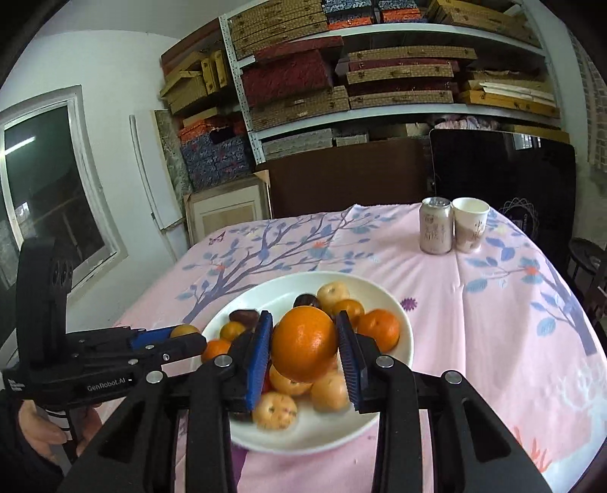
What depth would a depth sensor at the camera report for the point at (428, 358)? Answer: The distance between the lens and the point at (428, 358) is 214 mm.
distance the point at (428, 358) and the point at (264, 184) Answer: The estimated distance from the point at (264, 184) to the point at (428, 358) is 1187 mm.
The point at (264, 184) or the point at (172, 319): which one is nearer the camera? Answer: Comparing how far the point at (264, 184) and the point at (172, 319) are from the camera, the nearer is the point at (172, 319).
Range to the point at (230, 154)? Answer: From the look of it, the point at (230, 154) is 1330 mm from the camera.
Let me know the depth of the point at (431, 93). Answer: The point at (431, 93) sits 791 mm from the camera.
